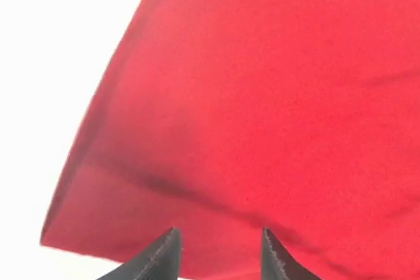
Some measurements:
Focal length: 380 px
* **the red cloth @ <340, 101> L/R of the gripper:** right
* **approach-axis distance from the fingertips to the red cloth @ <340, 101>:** 15 centimetres
